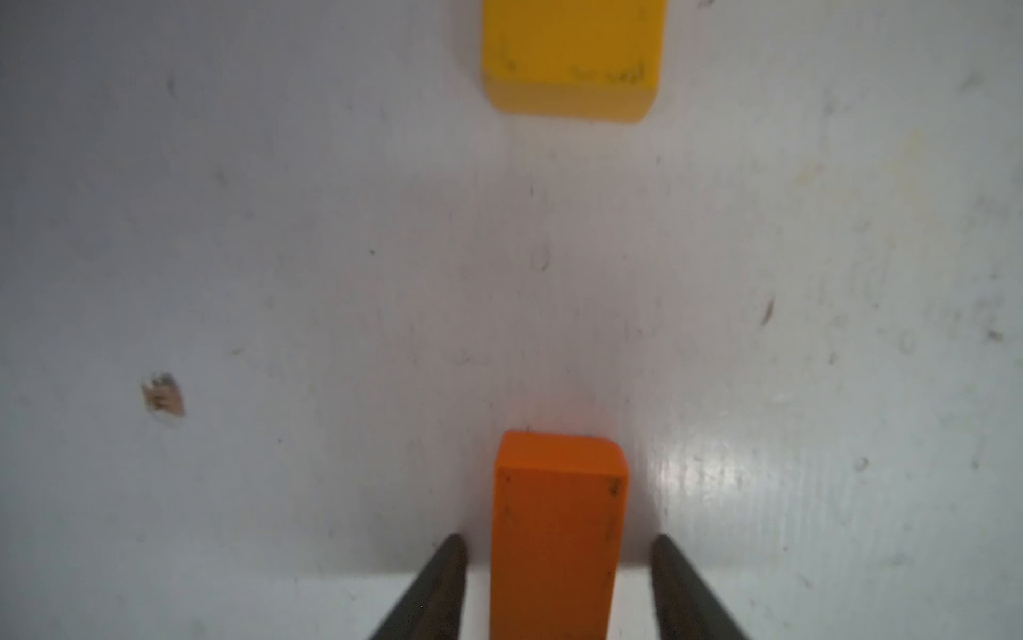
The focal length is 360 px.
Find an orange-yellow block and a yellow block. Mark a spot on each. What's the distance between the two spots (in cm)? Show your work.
Orange-yellow block: pixel (559, 476), depth ≈ 7.0 cm
Yellow block: pixel (570, 54), depth ≈ 5.8 cm
Offset in the image plane ≈ 6.8 cm
Depth offset = 7.0 − 5.8 = 1.2 cm
Total distance = √(offset in the image plane² + depth offset²) = √(6.8² + 1.2²) = 6.9 cm
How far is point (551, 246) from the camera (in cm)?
7.5
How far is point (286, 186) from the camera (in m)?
0.074
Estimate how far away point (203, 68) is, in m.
0.069
